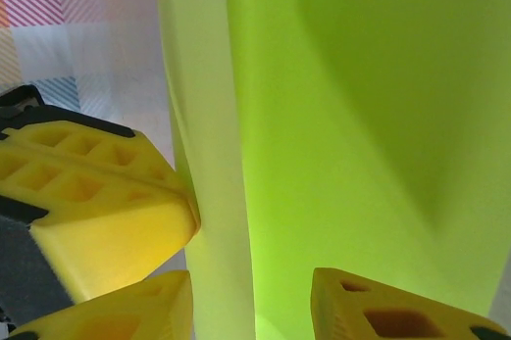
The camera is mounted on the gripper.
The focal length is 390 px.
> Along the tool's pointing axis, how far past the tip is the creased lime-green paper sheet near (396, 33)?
Approximately 1.8 cm.
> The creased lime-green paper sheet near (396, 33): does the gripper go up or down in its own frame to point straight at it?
Up.
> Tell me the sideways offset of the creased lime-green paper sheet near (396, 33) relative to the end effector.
3.1 cm right.
